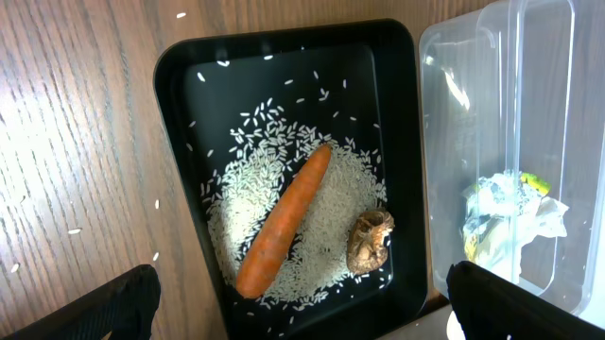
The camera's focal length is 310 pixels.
> so is the black tray at <360, 52> within 9 centimeters of the fingertips in a straight line or what?
[a] No [b] Yes
a
> With fingertips that can travel 9.7 centimeters in a straight line, would the gripper fail to reach the carrot at <266, 256>?
[a] Yes [b] No
a
